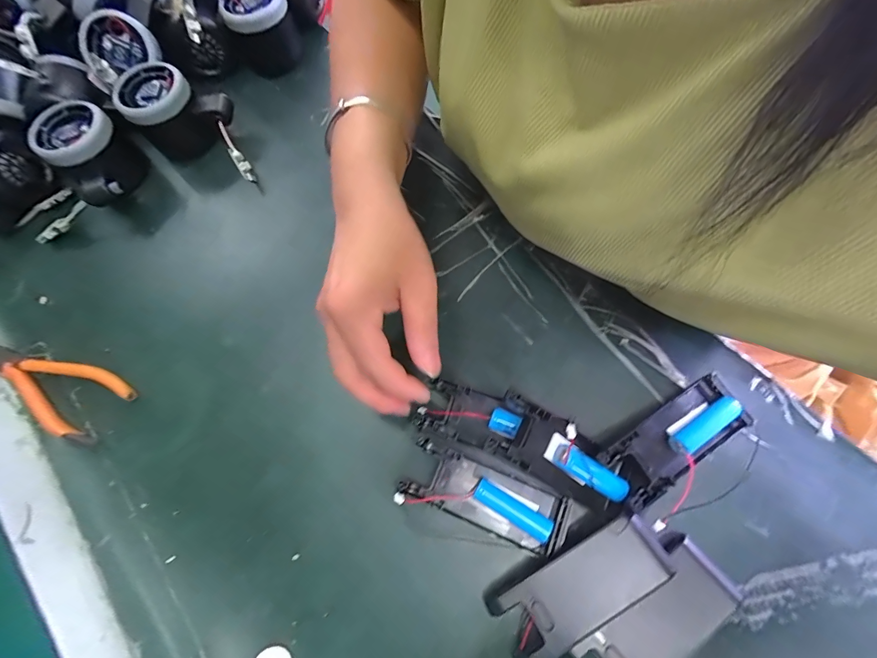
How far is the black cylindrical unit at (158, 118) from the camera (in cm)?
33.8
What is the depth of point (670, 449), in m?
0.233
